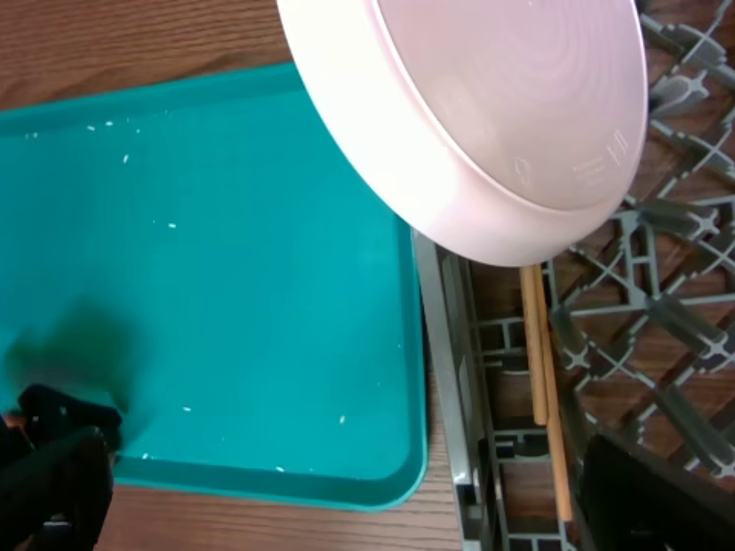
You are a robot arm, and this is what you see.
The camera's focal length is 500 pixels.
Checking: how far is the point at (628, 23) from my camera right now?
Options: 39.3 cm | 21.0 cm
21.0 cm

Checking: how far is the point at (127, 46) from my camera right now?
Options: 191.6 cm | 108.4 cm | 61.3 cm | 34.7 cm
34.7 cm

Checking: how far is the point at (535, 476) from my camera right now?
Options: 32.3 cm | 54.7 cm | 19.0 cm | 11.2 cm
32.3 cm

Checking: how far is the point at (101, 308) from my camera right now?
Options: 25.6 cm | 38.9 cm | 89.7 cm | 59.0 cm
38.9 cm

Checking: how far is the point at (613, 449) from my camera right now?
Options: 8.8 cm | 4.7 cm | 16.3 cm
8.8 cm

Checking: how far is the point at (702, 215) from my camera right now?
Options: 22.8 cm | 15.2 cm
22.8 cm

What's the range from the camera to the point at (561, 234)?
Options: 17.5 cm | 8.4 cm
17.5 cm

